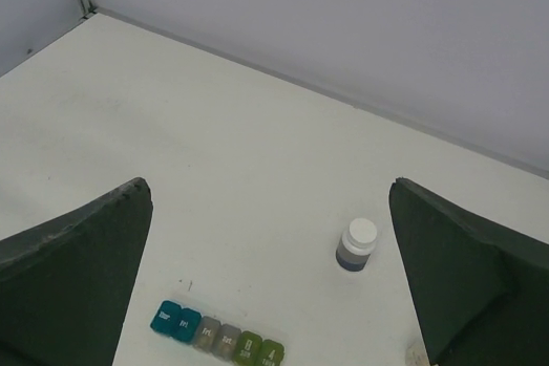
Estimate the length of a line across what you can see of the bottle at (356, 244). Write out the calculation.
Actual size ≈ 4.5 cm
Opposite edges: (341, 237), (372, 252)
Size in pixels = √((372 - 341)² + (252 - 237)²) = 34 px
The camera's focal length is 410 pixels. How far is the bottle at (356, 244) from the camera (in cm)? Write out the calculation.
Distance = focal length · actual size / size in pixels = 410 · 4.5 / 34 = 54.3 cm
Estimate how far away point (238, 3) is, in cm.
85.1
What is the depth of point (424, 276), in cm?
11.5
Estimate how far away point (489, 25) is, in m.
0.65
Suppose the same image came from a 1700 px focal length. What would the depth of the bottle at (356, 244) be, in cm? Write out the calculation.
Distance = focal length · actual size / size in pixels = 1700 · 4.5 / 34 = 225.0 cm
